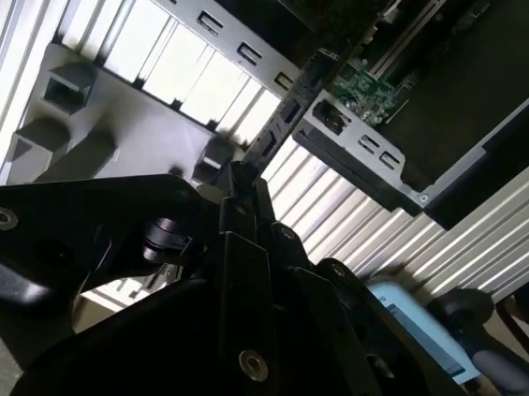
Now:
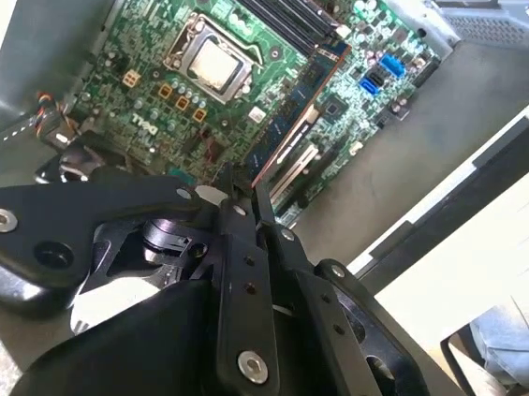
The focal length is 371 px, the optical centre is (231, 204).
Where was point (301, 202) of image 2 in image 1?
[421, 70]
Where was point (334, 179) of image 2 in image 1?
[468, 34]
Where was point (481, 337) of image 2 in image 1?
out of view
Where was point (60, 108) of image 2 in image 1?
out of view
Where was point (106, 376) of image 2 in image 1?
on the gripper
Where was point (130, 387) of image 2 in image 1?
on the gripper
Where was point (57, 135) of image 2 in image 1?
out of view
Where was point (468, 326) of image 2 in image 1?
out of view
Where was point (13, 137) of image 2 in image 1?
out of view
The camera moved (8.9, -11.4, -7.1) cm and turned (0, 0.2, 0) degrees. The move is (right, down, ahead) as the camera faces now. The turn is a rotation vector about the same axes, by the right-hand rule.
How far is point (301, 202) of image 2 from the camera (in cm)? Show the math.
In image 1: (421, 70)
Lens distortion: small
Without the rotation = (421, 70) rotated by (0, -0.2, 0) degrees = (419, 70)
Parallax in y = 70 - 202 = -132 px
Pixels from centre = 70 - 204 = -134 px
Depth = (focal length * move down - pixels from centre * move ahead) / parallax = (371 * (-11.4) - (-134) * (-7.1)) / (-132) = (-4229.4 - 951.4) / (-132) = -5180.8 / (-132) = 39.2 cm
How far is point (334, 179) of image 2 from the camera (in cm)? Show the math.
In image 1: (468, 34)
Lens distortion: small
Without the rotation = (468, 34) rotated by (0, -0.2, 0) degrees = (466, 34)
Parallax in y = 34 - 179 = -145 px
Pixels from centre = 34 - 204 = -170 px
Depth = (focal length * move down - pixels from centre * move ahead) / parallax = (371 * (-11.4) - (-170) * (-7.1)) / (-145) = (-4229.4 - 1207) / (-145) = -5436.4 / (-145) = 37.5 cm
